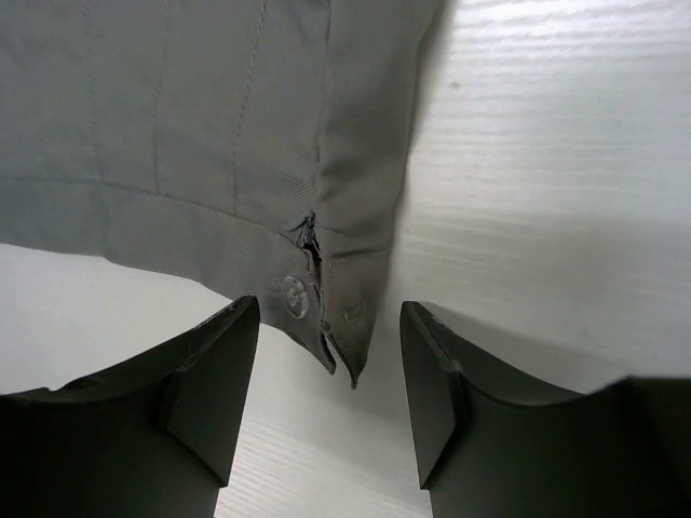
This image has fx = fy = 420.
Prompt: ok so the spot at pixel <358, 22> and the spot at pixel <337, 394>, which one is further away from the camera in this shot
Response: spot at pixel <337, 394>

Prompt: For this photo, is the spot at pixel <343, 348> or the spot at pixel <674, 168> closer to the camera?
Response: spot at pixel <674, 168>

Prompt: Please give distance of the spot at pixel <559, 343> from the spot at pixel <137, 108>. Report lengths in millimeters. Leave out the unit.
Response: 196

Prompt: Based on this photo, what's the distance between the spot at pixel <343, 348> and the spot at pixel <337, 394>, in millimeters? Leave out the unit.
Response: 46

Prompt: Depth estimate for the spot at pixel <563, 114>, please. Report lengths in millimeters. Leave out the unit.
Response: 123

